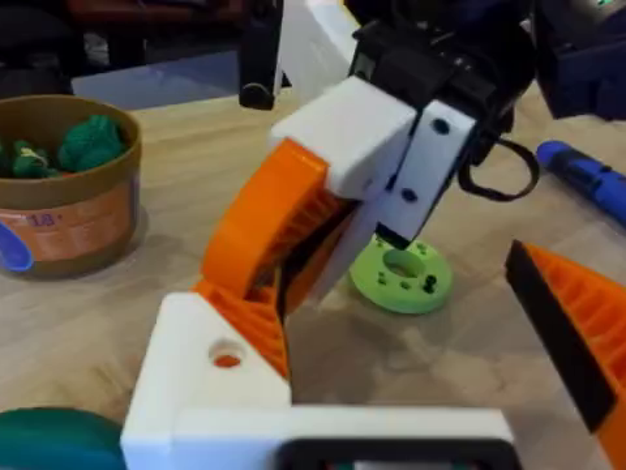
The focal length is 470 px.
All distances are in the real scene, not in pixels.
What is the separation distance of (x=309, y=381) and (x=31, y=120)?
0.319 m

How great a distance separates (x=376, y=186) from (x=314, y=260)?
4.2 centimetres

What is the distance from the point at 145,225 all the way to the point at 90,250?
0.082 metres

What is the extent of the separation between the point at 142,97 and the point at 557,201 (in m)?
1.328

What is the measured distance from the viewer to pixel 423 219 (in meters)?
0.229

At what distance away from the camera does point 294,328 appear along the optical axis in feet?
1.217

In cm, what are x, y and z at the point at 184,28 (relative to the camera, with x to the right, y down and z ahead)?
(-46.6, -74.9, 170.6)

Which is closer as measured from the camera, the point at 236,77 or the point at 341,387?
the point at 341,387

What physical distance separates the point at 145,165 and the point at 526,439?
1.442 feet

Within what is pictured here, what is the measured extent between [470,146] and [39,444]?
0.260m

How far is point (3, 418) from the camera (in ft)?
0.821

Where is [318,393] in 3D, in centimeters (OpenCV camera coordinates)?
(0.4, 11.0, 32.8)

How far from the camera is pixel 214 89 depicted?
66.88 inches

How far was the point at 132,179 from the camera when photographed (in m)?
0.366

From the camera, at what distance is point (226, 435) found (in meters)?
0.106

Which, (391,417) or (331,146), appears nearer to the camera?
(391,417)

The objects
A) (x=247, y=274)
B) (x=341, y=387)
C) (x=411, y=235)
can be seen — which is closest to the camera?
(x=247, y=274)

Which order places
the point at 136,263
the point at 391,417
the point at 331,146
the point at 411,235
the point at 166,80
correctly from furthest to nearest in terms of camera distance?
the point at 166,80
the point at 136,263
the point at 411,235
the point at 331,146
the point at 391,417

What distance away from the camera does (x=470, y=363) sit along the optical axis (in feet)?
1.223

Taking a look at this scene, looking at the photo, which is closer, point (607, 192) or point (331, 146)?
point (331, 146)

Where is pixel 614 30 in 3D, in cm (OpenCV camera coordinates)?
(15.2, -10.3, 24.9)

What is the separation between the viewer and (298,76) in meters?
0.293

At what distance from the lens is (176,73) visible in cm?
159.4
